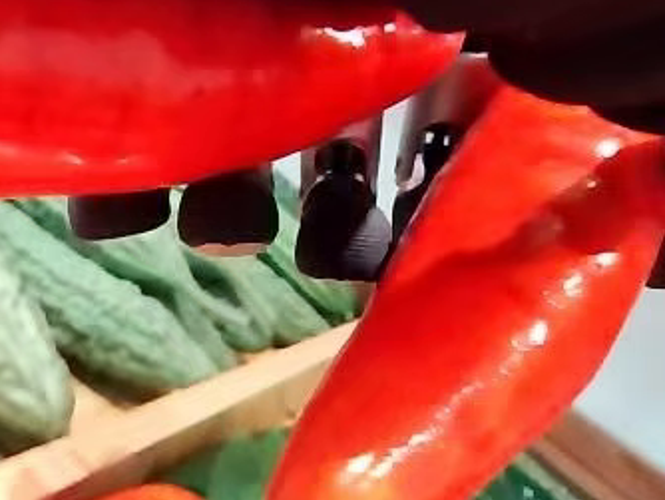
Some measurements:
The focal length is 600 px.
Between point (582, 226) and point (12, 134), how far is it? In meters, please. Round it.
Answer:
0.08 meters
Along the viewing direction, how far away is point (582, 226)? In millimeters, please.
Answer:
98 millimeters
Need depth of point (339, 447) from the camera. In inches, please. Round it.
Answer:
3 inches
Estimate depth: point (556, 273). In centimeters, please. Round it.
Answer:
9 centimeters
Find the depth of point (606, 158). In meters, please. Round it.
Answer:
0.10 meters
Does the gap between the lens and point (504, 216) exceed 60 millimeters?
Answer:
yes
